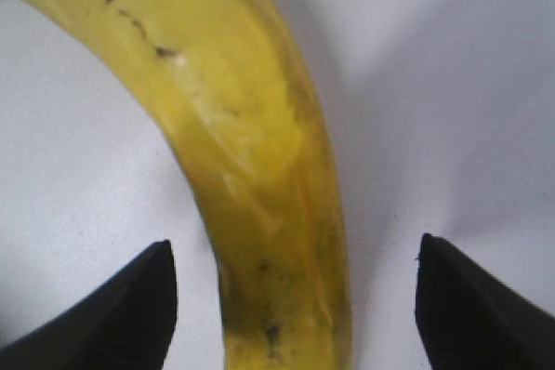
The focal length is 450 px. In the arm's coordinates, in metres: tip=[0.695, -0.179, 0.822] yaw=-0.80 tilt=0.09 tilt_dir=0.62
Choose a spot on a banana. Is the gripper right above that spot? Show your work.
Banana: pixel (197, 41)
Going straight down, the gripper lands at: (295, 271)
Gap right in the picture ≈ -0.019 m
Gap up in the picture ≈ 0.060 m
Picture right, in the arm's axes = (cos(yaw), sin(yaw)) = (cos(-0.80), sin(-0.80)) = (0.697, -0.717)
Picture up, in the arm's axes = (-sin(yaw), cos(yaw)) = (0.717, 0.697)
Move = gap right × picture right + gap up × picture up = -0.019 × (0.697, -0.717) + 0.060 × (0.717, 0.697) = (0.030, 0.055) m
Goal = tip + move = (0.695, -0.179) + (0.030, 0.055) = (0.725, -0.124) m
Length of the move = √(0.030² + 0.055²) = 0.063 m
Lined up (within 0.02 m)? 0.063 ≥ 0.02, so no
